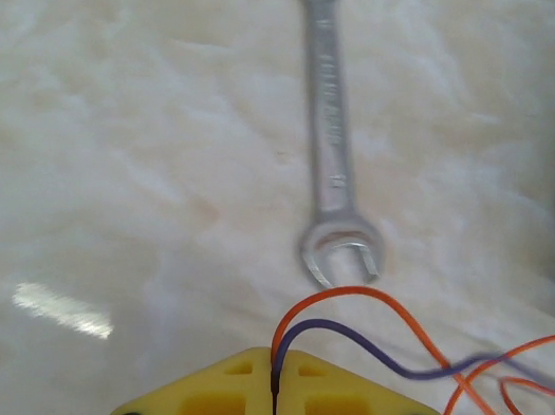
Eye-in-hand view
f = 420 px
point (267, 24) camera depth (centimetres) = 17.4
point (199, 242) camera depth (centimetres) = 14.1
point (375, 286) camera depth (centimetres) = 15.4
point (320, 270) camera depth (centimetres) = 14.7
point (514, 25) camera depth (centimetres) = 21.3
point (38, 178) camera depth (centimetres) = 13.4
